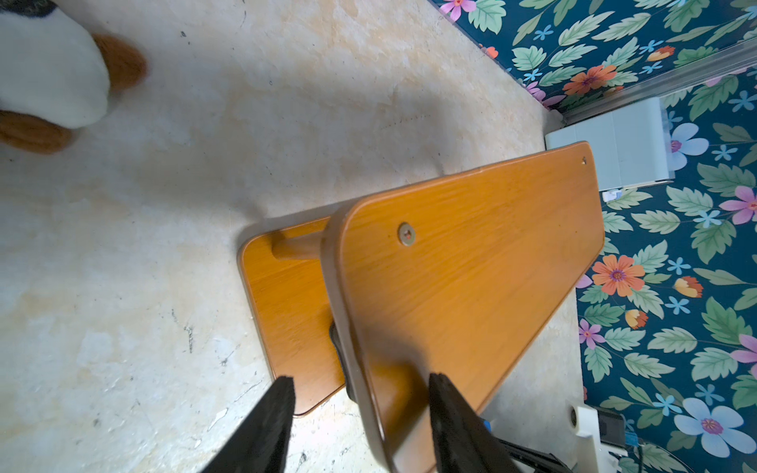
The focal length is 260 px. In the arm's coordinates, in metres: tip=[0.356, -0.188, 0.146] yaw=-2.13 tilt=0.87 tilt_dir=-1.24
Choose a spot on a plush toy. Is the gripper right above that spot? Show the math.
Plush toy: at (64, 66)
Where the gripper would land: (366, 387)
Offset right in the picture ~ -0.111 m
Offset up in the picture ~ 0.134 m
Picture right, in the arm's axes = (cos(yaw), sin(yaw)) = (cos(-2.13), sin(-2.13)) = (-0.531, -0.848)
Picture up, in the arm's axes = (-sin(yaw), cos(yaw)) = (0.848, -0.531)
Move = offset right * picture right + offset up * picture up = -0.111 * (-0.531, -0.848) + 0.134 * (0.848, -0.531) = (0.173, 0.023) m
New position = tip + move = (0.356, -0.188) + (0.173, 0.023) = (0.529, -0.165) m
Length of the move = sqrt(0.173**2 + 0.023**2) = 0.175 m
Lined up (within 0.02 m)? 0.175 >= 0.02, so no
